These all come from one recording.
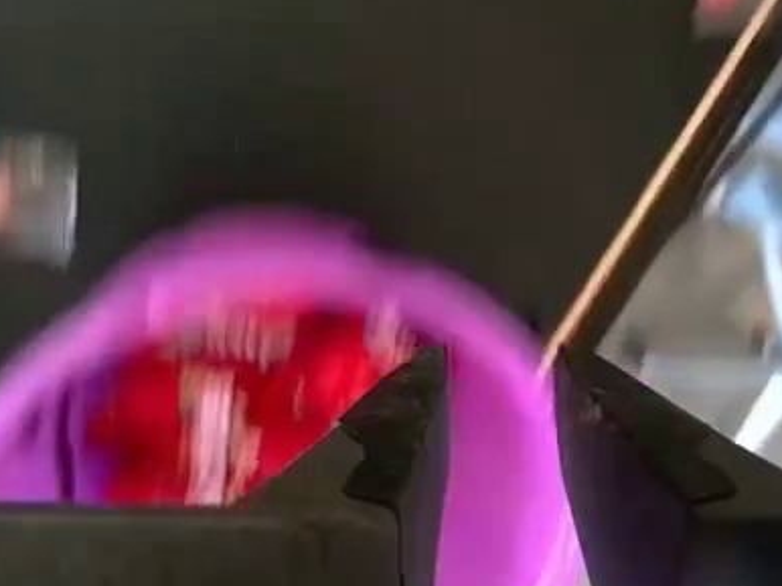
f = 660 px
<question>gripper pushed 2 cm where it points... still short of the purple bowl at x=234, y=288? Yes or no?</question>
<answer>Yes</answer>
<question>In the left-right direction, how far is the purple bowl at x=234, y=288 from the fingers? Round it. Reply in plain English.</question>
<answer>Something like 6 cm to the left.</answer>
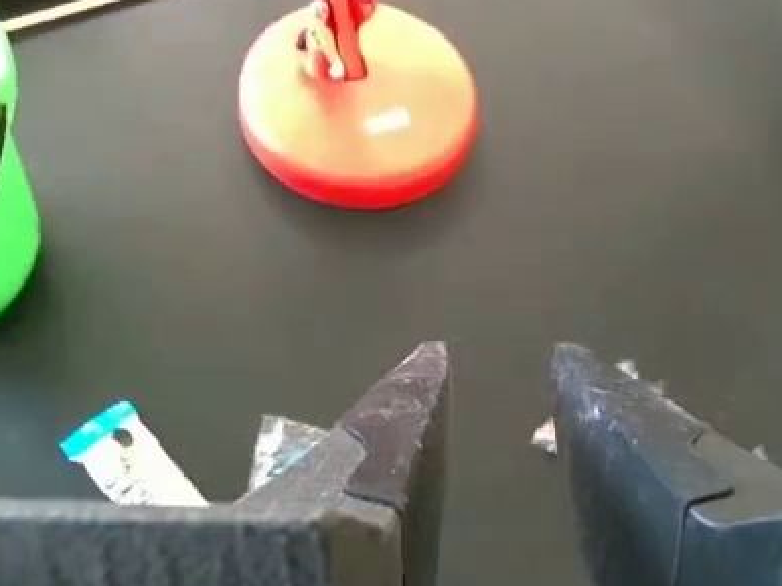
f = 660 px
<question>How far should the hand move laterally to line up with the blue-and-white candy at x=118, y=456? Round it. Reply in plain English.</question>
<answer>Something like 17 cm to the left.</answer>
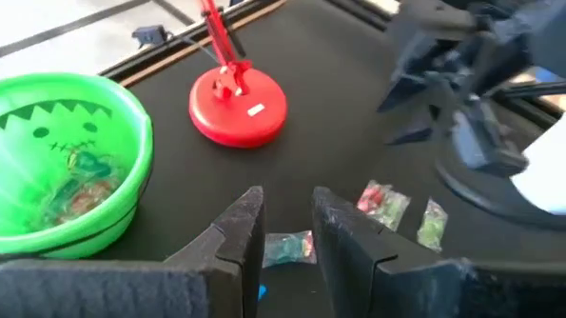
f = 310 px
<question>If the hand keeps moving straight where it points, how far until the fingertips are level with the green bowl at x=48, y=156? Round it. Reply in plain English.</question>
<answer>21 cm in the pointing direction.</answer>
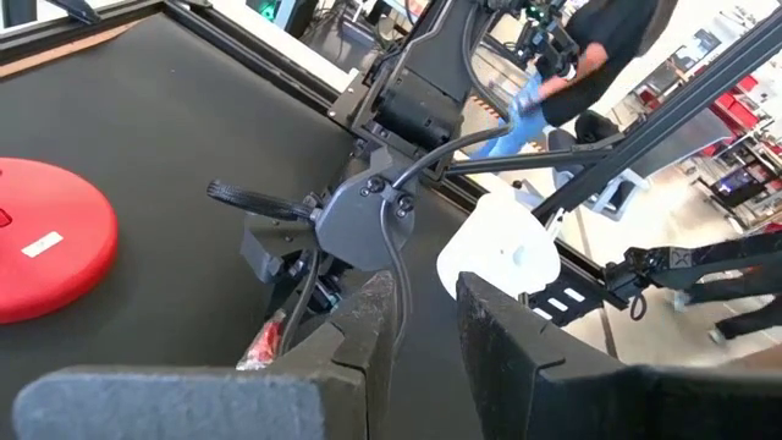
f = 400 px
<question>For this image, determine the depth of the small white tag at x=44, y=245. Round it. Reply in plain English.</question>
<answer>The small white tag at x=44, y=245 sits about 32 cm away.</answer>
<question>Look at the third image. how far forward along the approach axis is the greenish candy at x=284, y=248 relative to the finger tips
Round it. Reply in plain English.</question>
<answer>21 cm along the approach axis.</answer>
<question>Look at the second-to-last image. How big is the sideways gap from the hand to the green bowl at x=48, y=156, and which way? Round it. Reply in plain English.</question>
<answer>For the green bowl at x=48, y=156: 25 cm to the left.</answer>
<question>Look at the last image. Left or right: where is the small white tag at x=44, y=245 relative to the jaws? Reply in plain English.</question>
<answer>Looks like left.</answer>
